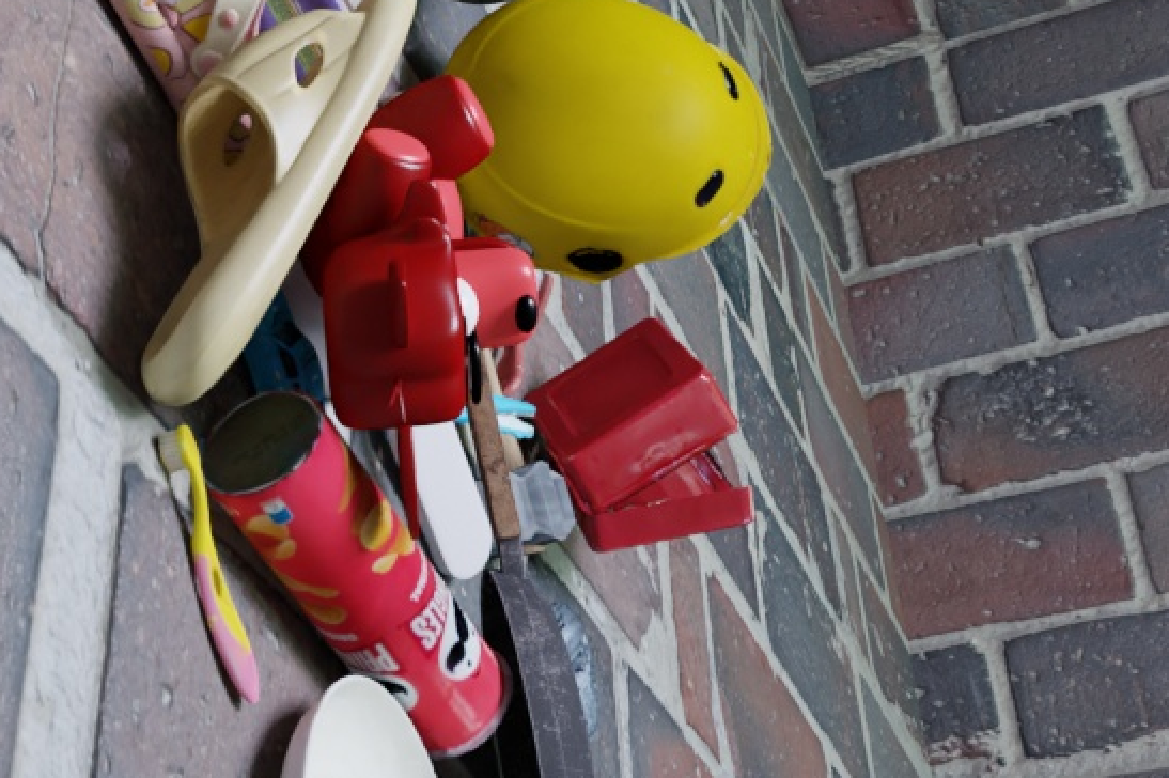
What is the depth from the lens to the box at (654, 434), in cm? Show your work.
Opposite edges: (633, 324), (723, 530)
True span across the view ≈ 16.2 cm
Apparent span = √((723 - 633)² + (530 - 324)²) = 225 px
Focal length ≈ 1960 px
Depth = focal length · true span / apparent span = 1960 · 16.2 / 225 = 141.1 cm
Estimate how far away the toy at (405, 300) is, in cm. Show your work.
Opposite edges: (455, 76), (414, 524)
True span across the view ≈ 22.5 cm
Apparent span = √((455 - 414)² + (524 - 76)²) = 450 px
Depth = focal length · true span / apparent span = 1960 · 22.5 / 450 = 98.0 cm
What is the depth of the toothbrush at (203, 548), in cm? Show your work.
Opposite edges: (173, 428), (247, 704)
True span across the view ≈ 13.4 cm
Apparent span = √((247 - 173)² + (704 - 428)²) = 286 px
Depth = focal length · true span / apparent span = 1960 · 13.4 / 286 = 91.8 cm
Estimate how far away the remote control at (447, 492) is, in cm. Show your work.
Opposite edges: (429, 424), (468, 582)
True span across the view ≈ 9.9 cm
Apparent span = √((468 - 429)² + (582 - 424)²) = 163 px
Depth = focal length · true span / apparent span = 1960 · 9.9 / 163 = 119.0 cm
